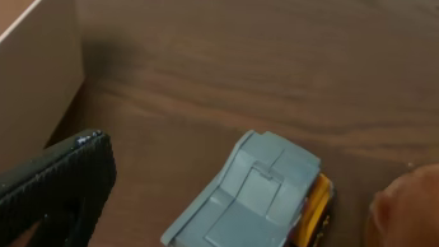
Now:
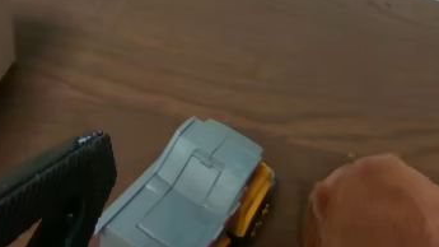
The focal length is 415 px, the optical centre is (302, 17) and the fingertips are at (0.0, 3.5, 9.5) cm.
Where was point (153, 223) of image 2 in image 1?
[219, 235]
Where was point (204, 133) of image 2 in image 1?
[262, 145]
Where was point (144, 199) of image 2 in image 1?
[209, 211]
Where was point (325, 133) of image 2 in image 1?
[382, 142]
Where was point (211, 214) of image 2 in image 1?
[274, 226]
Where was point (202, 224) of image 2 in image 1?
[266, 235]
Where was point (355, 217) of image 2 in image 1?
[418, 228]
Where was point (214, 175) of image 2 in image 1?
[274, 187]
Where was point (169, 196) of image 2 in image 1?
[233, 208]
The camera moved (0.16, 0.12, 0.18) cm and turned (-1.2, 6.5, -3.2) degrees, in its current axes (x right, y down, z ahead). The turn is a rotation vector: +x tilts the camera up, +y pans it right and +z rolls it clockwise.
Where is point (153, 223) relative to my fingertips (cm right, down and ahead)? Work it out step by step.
Same point in image 1: (219, 235)
Lens distortion: small
With the camera's turn undone = (219, 235) rotated by (1.2, -6.5, 3.2) degrees = (158, 224)
Disparity in x = 158 − 153 = 5 px, too small to triangulate
Estimated depth ≈ 17.8 cm
Right of the camera = (x − centre x) × depth / focal length = (153 − 302) × 17.8 / 415 = -6.4 cm
Down from the camera = (y − centre y) × depth / focal length = (223 − 17) × 17.8 / 415 = 8.8 cm
Offset = (right, down, depth) − fingertips = (-6.4, 8.8, 17.8) − (0.0, 3.5, 9.5) = (-6.4, 5.3, 8.3) cm
Between the fingers? no
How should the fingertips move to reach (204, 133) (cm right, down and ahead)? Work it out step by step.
Same point in image 1: (262, 145)
Lens distortion: small
With the camera's turn undone = (262, 145) rotated by (1.2, -6.5, 3.2) degrees = (207, 134)
Disparity in x = 207 − 204 = 3 px, too small to triangulate
Estimated depth ≈ 20.9 cm
Right of the camera = (x − centre x) × depth / focal length = (204 − 302) × 20.9 / 415 = -4.9 cm
Down from the camera = (y − centre y) × depth / focal length = (133 − 17) × 20.9 / 415 = 5.8 cm
Offset = (right, down, depth) − fingertips = (-4.9, 5.8, 20.9) − (0.0, 3.5, 9.5) = (-4.9, 2.3, 11.4) cm
Between the fingers? no
